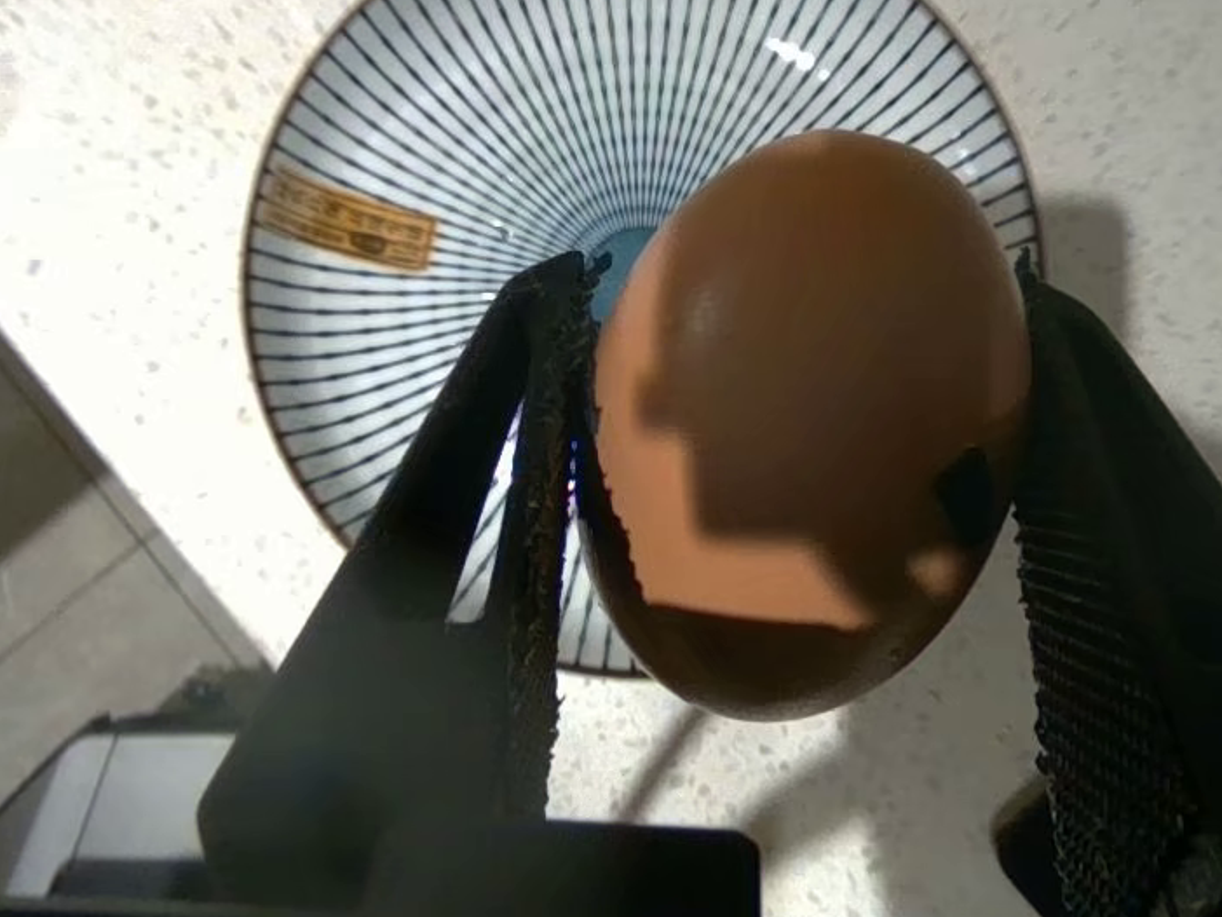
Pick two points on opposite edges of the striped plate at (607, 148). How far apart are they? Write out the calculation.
Actual span ≈ 17.1 cm
Edge pixels: (247, 303), (931, 10)
Span in pixels = √((931 − 247)² + (303 − 10)²) = 744 px
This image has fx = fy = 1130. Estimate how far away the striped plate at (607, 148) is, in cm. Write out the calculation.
Distance = focal length × actual span / span in pixels = 1130 × 17.1 / 744 = 26.0 cm
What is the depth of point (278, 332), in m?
0.259
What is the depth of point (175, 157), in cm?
28.7
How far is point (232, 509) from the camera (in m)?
0.279
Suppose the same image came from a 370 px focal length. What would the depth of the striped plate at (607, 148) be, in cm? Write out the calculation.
Distance = focal length × actual span / span in pixels = 370 × 17.1 / 744 = 8.5 cm
